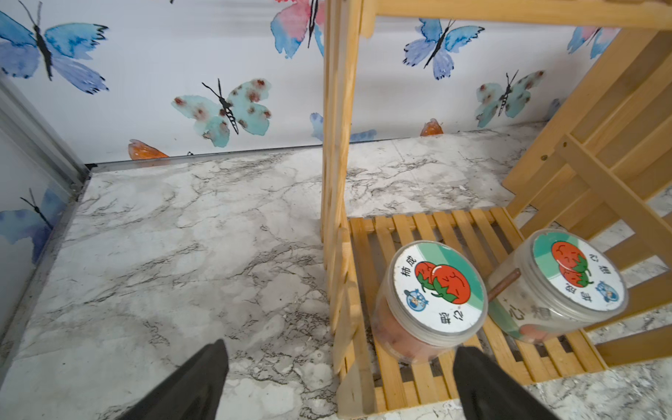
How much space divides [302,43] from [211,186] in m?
0.25

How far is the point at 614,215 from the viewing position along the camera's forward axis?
0.978 ft

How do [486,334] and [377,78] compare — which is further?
[377,78]

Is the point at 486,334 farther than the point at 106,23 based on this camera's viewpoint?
No

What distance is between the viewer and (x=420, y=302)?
7.16 inches

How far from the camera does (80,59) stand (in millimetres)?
328

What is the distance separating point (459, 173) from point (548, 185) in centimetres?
12.8

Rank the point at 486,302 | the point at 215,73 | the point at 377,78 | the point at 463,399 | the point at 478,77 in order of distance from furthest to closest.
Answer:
the point at 478,77 > the point at 377,78 > the point at 215,73 > the point at 486,302 > the point at 463,399

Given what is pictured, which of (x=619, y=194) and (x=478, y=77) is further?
(x=478, y=77)

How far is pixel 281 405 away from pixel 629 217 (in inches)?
16.00

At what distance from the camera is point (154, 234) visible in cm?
33.7

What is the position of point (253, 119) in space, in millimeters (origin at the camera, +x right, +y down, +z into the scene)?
(-141, -145, 432)

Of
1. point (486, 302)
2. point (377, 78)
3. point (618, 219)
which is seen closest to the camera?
point (486, 302)

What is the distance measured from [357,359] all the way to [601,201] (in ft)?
1.22

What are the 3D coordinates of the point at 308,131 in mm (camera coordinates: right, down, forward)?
(-50, -138, 470)

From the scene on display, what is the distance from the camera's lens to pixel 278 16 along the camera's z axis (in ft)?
1.13

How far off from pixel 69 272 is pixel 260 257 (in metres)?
0.22

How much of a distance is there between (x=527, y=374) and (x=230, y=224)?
0.39 m

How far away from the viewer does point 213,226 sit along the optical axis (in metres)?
0.35

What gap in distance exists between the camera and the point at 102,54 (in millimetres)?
329

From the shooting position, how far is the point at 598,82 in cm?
30.0

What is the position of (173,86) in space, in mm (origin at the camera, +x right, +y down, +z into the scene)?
(-238, -170, 372)

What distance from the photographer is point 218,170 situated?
41.6 centimetres
